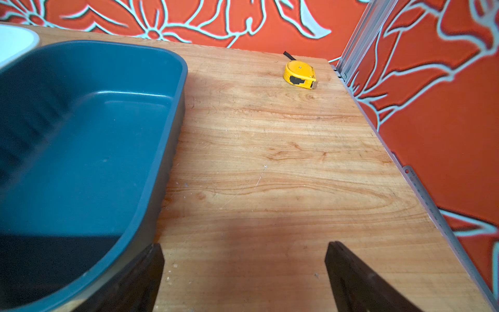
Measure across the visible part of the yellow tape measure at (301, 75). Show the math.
True size ≈ 6.8 cm
Edge pixels: (285, 66), (316, 84)
Apparent size = √((316 - 285)² + (84 - 66)²) = 36 px
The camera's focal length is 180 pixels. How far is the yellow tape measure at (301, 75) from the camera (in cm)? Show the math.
Distance = focal length · true size / apparent size = 180 · 6.8 / 36 = 34.0 cm
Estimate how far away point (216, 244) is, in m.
0.158
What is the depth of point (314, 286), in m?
0.148
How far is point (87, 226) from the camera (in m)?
0.150
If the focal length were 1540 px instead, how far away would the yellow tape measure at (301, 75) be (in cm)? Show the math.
Distance = focal length · true size / apparent size = 1540 · 6.8 / 36 = 290.9 cm
